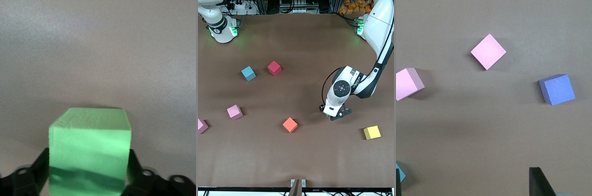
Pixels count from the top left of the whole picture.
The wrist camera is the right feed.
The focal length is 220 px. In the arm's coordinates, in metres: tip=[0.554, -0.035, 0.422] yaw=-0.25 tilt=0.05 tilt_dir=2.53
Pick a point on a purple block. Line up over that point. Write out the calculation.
Purple block: at (557, 89)
Going straight down, the gripper lands at: (482, 98)
Gap right in the picture: about 0.179 m
Gap up in the picture: about 0.028 m
Picture right, in the arm's axes = (cos(yaw), sin(yaw)) = (cos(-0.25), sin(-0.25)) = (0.969, -0.247)
Picture up, in the arm's axes = (-sin(yaw), cos(yaw)) = (0.247, 0.969)
Move = gap right * picture right + gap up * picture up = 0.179 * (0.969, -0.247) + 0.028 * (0.247, 0.969) = (0.180, -0.017) m
Target = tip + move = (0.554, -0.035) + (0.180, -0.017) = (0.734, -0.052) m
Distance to move = sqrt(0.180^2 + (-0.017)^2) = 0.181 m
Lined up already (within 0.02 m)? 0.181 >= 0.02, so no
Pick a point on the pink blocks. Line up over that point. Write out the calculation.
Pink blocks: at (404, 84)
Going straight down, the gripper lands at: (482, 98)
Gap right in the picture: about -0.183 m
Gap up in the picture: about 0.042 m
Picture right, in the arm's axes = (cos(yaw), sin(yaw)) = (cos(-0.25), sin(-0.25)) = (0.969, -0.247)
Picture up, in the arm's axes = (-sin(yaw), cos(yaw)) = (0.247, 0.969)
Move = gap right * picture right + gap up * picture up = -0.183 * (0.969, -0.247) + 0.042 * (0.247, 0.969) = (-0.167, 0.086) m
Target = tip + move = (0.554, -0.035) + (-0.167, 0.086) = (0.387, 0.051) m
Distance to move = sqrt((-0.167)^2 + 0.086^2) = 0.188 m
Lined up already (within 0.02 m)? 0.188 >= 0.02, so no
